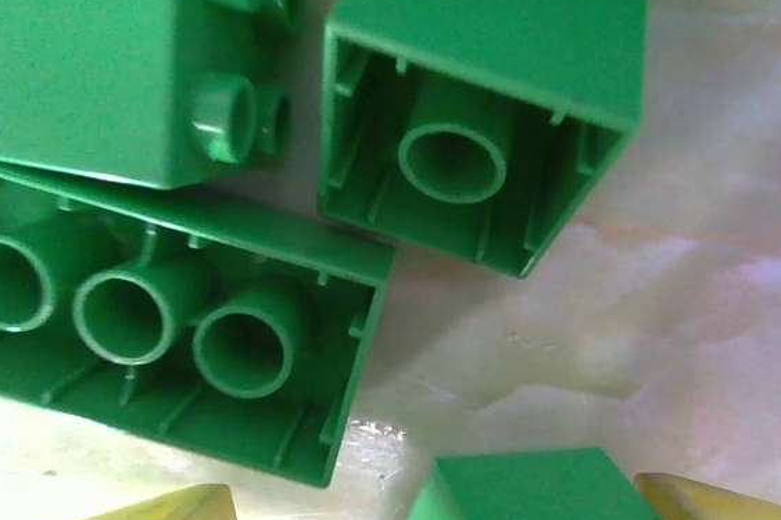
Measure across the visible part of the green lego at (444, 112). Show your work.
Physical span ≈ 3.3 cm
Edges: (324, 108), (640, 121)
Apparent span = √((640 - 324)² + (121 - 108)²) = 316 px
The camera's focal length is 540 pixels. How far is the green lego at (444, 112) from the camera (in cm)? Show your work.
Depth = focal length × physical span / apparent span = 540 × 3.3 / 316 = 5.6 cm
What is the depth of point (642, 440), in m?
0.096
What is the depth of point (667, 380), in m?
0.093
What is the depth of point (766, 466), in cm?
9.7
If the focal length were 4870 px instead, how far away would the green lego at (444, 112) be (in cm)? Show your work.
Depth = focal length × physical span / apparent span = 4870 × 3.3 / 316 = 50.9 cm
